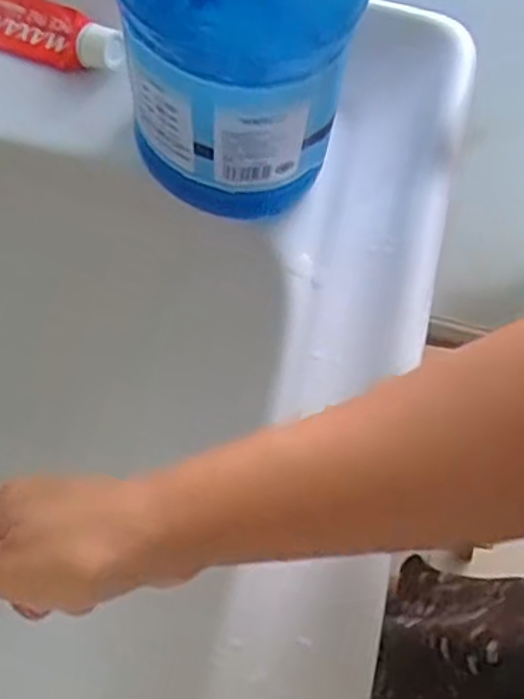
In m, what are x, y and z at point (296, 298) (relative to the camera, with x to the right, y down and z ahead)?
(0.019, -0.030, 0.468)

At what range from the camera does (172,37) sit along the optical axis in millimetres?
331

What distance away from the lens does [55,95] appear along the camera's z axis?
1.577 ft

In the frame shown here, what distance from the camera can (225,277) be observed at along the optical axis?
53.5cm

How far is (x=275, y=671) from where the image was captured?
393 mm

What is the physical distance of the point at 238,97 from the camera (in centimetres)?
34.1

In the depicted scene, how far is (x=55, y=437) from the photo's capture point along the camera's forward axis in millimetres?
557

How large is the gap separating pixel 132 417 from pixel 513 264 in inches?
25.01

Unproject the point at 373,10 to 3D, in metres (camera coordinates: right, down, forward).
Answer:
(0.065, -0.195, 0.455)

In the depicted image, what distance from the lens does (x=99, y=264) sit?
52.0 cm

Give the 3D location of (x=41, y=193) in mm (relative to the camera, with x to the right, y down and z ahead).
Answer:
(-136, -96, 487)

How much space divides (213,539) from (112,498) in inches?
1.75

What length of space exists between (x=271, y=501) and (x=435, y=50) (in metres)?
0.281

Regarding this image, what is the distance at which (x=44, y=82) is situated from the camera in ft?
1.583

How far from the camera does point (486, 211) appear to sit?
3.126 feet

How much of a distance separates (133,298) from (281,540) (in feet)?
0.814

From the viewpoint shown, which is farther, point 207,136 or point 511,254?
point 511,254

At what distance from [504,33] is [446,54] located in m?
0.251

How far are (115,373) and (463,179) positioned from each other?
511 mm
